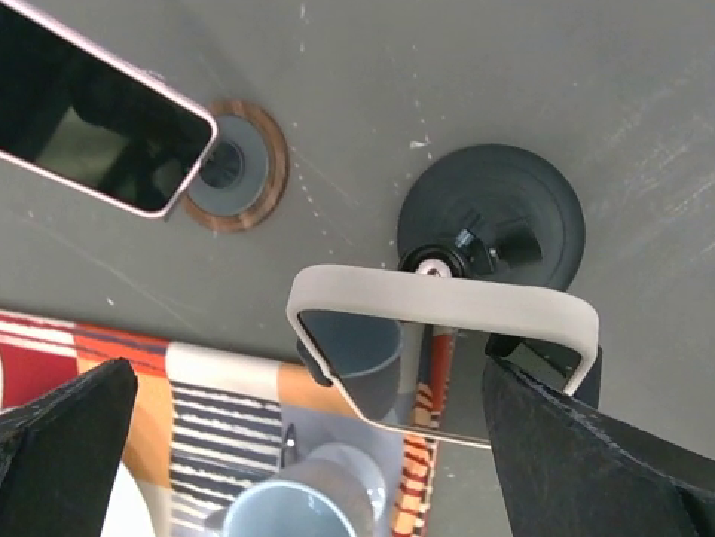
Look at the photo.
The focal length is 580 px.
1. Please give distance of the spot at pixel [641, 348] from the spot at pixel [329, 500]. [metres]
The distance is about 0.204 metres.
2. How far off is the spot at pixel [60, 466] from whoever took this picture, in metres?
0.101 metres, roughly.
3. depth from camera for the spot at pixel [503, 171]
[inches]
13.9 inches or so.
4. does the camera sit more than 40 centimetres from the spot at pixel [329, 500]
no
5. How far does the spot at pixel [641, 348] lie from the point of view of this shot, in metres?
0.352 metres or so.
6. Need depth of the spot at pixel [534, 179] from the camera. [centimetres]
Roughly 35.0 centimetres.
